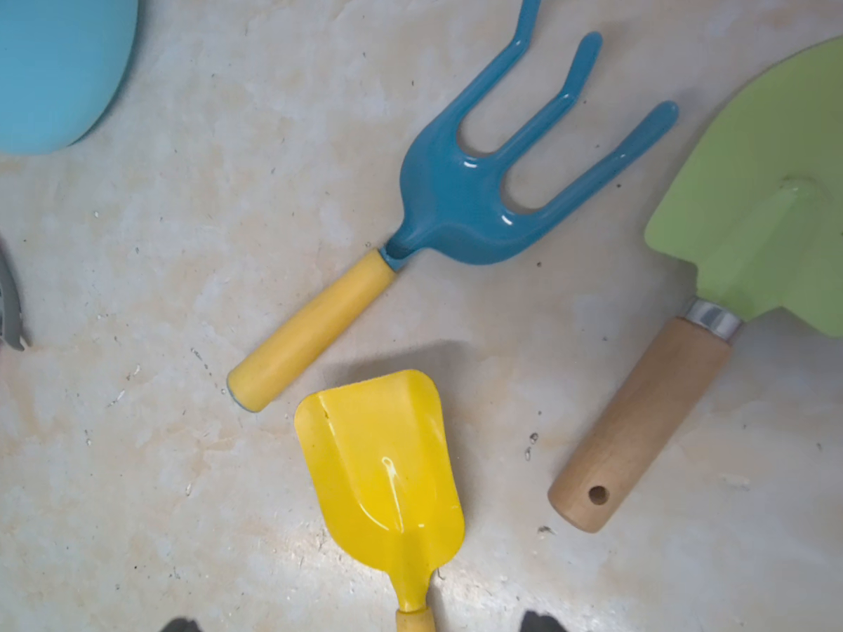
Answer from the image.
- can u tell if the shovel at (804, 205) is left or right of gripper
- right
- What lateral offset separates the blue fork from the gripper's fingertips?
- right 4.2 cm
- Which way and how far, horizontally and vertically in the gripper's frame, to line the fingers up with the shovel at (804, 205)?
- right 14.4 cm; up 6.0 cm
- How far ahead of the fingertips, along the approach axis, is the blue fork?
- 14.4 cm
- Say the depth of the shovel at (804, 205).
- 15.5 cm
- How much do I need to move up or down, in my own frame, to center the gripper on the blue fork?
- up 4.4 cm
